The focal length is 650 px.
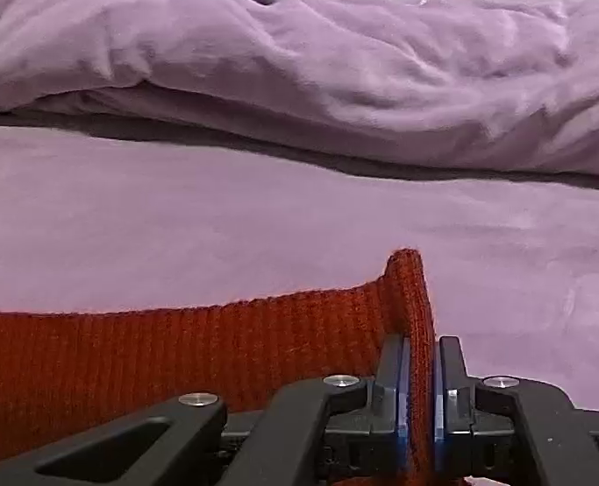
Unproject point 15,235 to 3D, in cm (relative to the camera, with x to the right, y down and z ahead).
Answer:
(-24.7, -0.3, 53.0)

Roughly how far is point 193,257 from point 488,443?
0.43 m

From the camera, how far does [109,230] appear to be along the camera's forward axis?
54.4cm

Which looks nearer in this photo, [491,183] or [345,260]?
[345,260]

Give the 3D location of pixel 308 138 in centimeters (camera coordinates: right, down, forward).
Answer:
(0.9, -11.2, 70.4)

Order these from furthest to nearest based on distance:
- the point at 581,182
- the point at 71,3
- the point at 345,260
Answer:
1. the point at 71,3
2. the point at 581,182
3. the point at 345,260

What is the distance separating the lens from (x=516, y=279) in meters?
0.48

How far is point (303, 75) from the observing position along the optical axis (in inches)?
26.34

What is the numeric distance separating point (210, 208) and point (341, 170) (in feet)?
0.52

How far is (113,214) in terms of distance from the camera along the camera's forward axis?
57.5cm

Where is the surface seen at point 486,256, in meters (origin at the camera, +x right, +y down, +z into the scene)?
(0.149, 0.011, 0.513)

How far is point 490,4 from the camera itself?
798 millimetres

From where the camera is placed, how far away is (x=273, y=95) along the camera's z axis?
27.11 inches

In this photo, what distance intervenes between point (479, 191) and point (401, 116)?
0.371 feet

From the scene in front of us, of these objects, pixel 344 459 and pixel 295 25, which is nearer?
pixel 344 459

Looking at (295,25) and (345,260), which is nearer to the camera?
(345,260)

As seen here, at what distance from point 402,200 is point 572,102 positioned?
0.22 m

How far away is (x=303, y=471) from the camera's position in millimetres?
78

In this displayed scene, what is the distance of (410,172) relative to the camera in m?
0.68

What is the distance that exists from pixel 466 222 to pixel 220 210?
22.0cm

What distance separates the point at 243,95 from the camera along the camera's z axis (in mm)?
703

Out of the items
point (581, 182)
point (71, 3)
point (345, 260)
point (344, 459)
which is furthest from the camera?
point (71, 3)

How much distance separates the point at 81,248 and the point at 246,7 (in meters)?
0.39
